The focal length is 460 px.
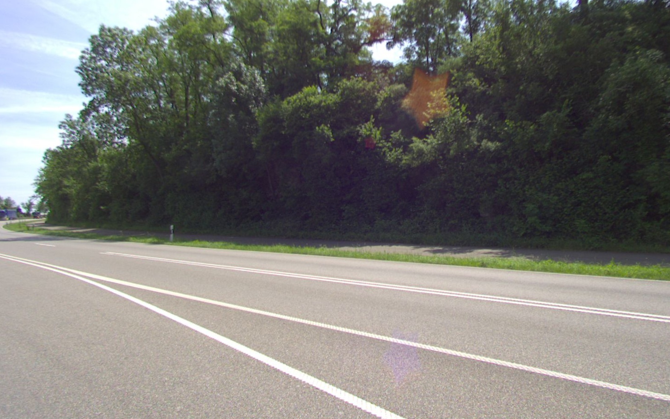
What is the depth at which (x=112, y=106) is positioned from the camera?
131 feet

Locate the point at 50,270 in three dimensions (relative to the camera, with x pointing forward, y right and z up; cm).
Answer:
(1390, -827, -172)

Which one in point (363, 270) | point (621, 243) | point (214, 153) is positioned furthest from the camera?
point (214, 153)

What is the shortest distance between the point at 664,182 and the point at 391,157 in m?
13.2

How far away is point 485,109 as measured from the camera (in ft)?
76.4

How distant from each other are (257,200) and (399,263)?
2125 cm

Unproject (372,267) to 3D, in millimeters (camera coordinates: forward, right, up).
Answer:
(12779, 1064, -1567)

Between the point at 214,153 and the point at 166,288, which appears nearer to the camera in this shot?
the point at 166,288

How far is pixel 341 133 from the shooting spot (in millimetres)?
26461

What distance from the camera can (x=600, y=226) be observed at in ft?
56.3

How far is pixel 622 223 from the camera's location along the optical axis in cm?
1669

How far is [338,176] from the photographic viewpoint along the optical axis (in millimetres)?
27866

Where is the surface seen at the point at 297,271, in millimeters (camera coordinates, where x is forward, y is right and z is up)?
(12236, -969, -1584)

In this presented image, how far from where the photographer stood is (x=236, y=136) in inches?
1214

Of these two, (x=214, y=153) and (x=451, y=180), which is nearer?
(x=451, y=180)

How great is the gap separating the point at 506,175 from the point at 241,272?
48.2 ft

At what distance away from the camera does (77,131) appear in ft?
216

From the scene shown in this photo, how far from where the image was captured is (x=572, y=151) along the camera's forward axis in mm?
18642

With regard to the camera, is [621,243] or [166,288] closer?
[166,288]

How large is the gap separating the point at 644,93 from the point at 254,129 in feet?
73.5

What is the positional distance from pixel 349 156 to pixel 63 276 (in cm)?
1694

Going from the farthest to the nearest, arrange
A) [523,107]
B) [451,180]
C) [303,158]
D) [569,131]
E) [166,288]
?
[303,158] > [451,180] > [523,107] > [569,131] > [166,288]

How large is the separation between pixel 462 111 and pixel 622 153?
7.10m
